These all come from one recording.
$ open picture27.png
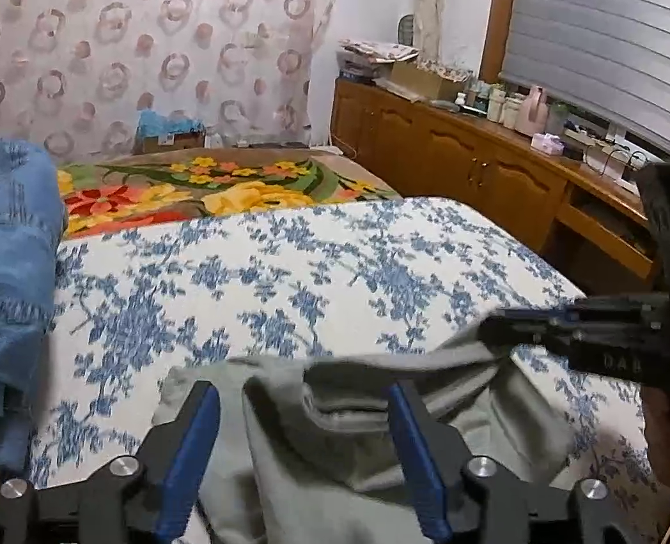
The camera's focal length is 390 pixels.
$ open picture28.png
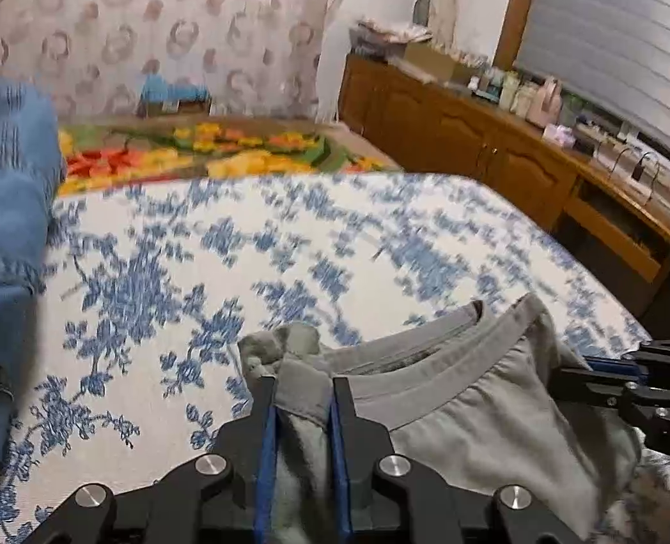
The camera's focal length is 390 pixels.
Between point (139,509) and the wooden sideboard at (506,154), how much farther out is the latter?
The offset in depth of the wooden sideboard at (506,154) relative to point (139,509) is 1353 mm.
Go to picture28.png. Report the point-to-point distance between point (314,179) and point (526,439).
The estimated distance from point (526,439) to point (314,179) is 315 mm.
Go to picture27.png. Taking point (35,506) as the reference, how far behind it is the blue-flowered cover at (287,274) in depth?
From the camera, the blue-flowered cover at (287,274) is more distant than point (35,506) by 285 mm.
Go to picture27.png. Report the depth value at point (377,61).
Seen from the camera, point (377,61) lies at a depth of 1887 mm.
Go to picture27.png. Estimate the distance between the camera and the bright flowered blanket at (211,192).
The distance from the camera to the bright flowered blanket at (211,192) is 1100 mm.
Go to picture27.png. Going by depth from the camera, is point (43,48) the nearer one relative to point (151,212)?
nope
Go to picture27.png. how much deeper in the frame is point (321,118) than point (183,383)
The depth of point (321,118) exceeds that of point (183,383) by 2058 mm.
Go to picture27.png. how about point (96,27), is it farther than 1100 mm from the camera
yep
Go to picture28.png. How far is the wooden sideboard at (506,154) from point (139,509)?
As the crow flies, the wooden sideboard at (506,154) to point (139,509) is 1616 mm.
